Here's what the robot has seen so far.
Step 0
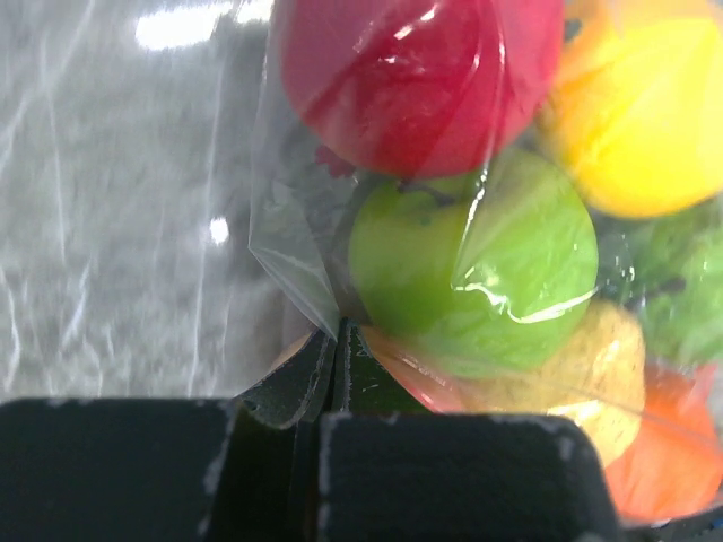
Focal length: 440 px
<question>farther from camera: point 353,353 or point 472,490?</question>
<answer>point 353,353</answer>
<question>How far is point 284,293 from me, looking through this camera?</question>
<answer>191 mm</answer>
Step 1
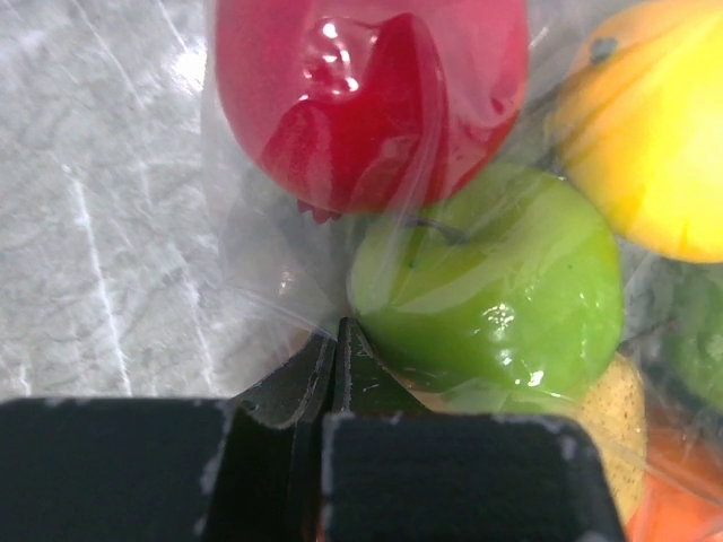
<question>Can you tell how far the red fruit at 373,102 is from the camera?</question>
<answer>95 mm</answer>
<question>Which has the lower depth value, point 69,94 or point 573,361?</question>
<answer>point 573,361</answer>
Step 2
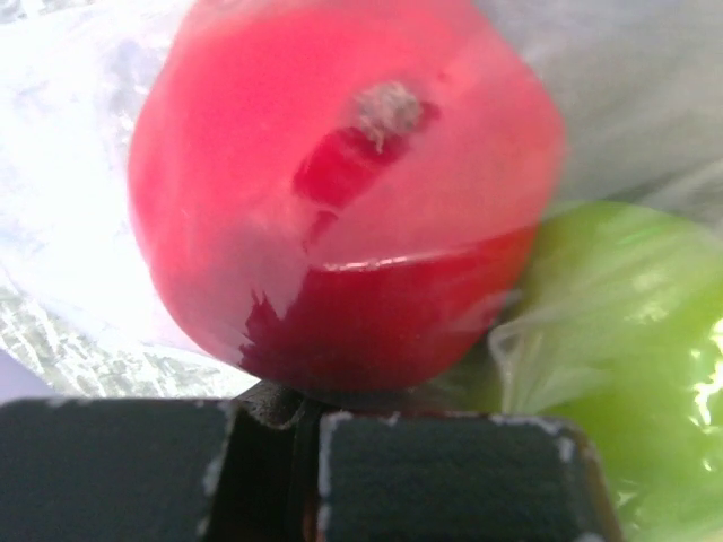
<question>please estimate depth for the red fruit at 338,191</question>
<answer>78 mm</answer>
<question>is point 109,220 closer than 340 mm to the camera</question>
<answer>yes</answer>
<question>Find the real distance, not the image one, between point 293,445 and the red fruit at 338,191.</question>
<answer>45 mm</answer>
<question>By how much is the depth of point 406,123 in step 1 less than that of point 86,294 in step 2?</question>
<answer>91 mm</answer>
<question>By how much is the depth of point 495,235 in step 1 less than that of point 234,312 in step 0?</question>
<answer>74 mm</answer>
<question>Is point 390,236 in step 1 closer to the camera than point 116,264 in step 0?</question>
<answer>yes</answer>
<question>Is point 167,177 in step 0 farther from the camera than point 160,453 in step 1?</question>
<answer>yes</answer>
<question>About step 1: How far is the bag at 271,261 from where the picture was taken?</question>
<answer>177 mm</answer>
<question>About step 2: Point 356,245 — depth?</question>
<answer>79 mm</answer>
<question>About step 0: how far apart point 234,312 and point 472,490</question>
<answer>174 mm</answer>
